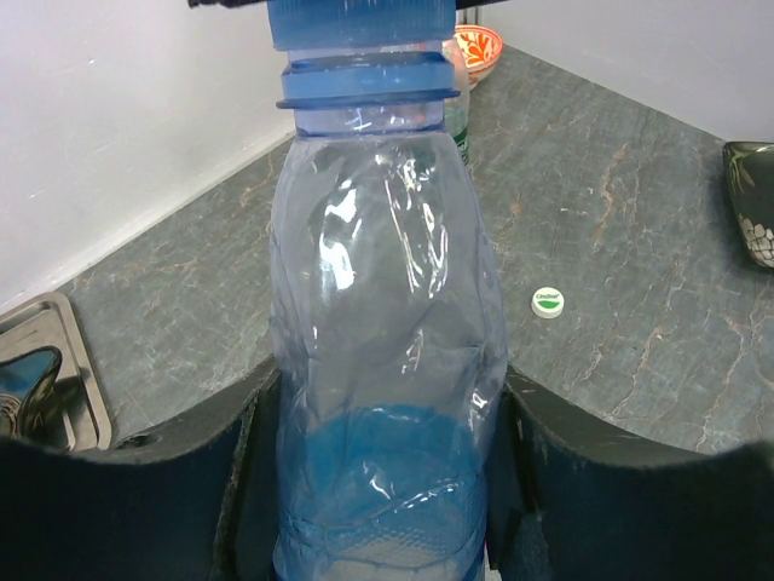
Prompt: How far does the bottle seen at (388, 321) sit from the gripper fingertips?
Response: 7 centimeters

